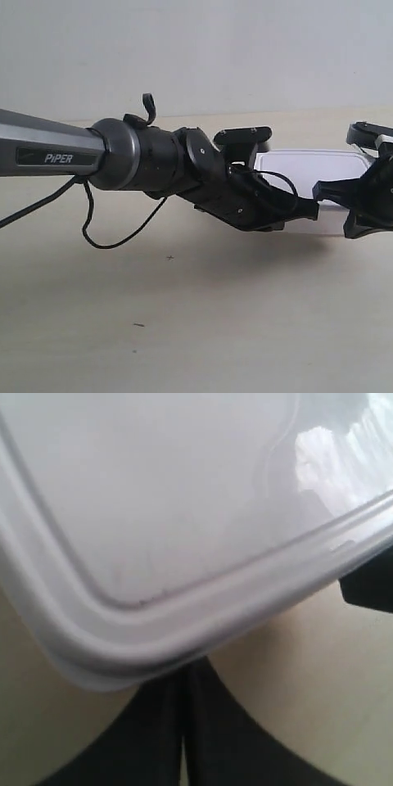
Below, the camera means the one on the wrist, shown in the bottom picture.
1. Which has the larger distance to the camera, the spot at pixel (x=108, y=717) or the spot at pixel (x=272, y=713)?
The spot at pixel (x=272, y=713).
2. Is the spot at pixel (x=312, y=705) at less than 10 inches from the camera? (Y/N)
Y.
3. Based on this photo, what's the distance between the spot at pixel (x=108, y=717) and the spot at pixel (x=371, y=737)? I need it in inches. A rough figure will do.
Around 5 inches.
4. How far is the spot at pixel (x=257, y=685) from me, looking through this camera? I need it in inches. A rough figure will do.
Around 7 inches.
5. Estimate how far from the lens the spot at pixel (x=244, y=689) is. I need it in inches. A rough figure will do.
Around 7 inches.
